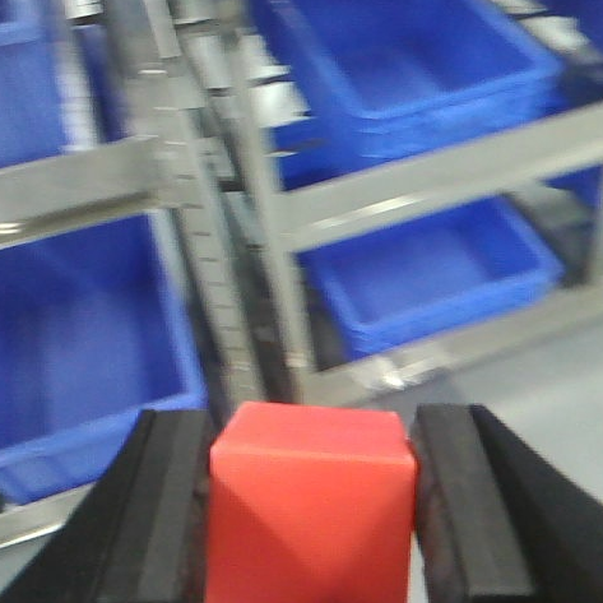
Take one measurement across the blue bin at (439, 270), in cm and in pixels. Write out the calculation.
Physical span ≈ 43.4 cm
Edges: (329, 306), (539, 239)
Apparent span = √((539 − 329)² + (306 − 239)²) = 220 px
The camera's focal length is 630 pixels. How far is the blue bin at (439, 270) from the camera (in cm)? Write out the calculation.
Depth = focal length × physical span ÷ apparent span = 630 × 43.4 ÷ 220 = 124.3 cm
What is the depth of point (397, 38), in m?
1.225
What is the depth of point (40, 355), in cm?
125.6
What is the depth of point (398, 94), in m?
1.118
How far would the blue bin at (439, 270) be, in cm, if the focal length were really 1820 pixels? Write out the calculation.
Depth = focal length × physical span ÷ apparent span = 1820 × 43.4 ÷ 220 = 359.0 cm
